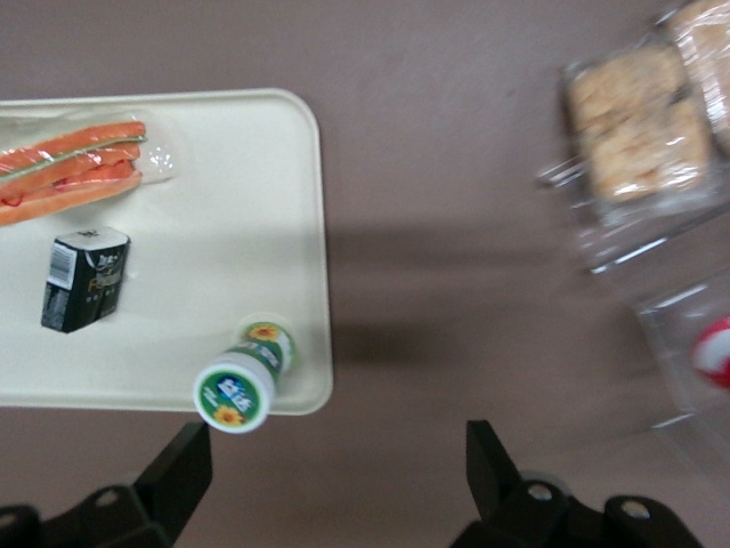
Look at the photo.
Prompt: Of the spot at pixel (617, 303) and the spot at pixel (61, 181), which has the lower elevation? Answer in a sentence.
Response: The spot at pixel (617, 303) is lower.

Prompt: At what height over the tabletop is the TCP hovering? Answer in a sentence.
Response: The drop is 20.9cm.

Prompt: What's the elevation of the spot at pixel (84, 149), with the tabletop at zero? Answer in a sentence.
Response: Its height is 5.3cm.

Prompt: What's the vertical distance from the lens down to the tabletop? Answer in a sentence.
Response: It's 34.3cm up.

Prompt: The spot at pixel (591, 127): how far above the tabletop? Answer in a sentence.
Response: Its height is 3.7cm.

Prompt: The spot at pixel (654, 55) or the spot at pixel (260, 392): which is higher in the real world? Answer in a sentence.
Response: The spot at pixel (260, 392) is higher.

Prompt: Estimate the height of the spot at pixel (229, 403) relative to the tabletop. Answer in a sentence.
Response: Its height is 8.3cm.

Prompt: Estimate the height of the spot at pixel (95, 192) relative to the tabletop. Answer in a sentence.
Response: It's 4.1cm up.

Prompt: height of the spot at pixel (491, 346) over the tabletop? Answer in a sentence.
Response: It's 0.0cm up.

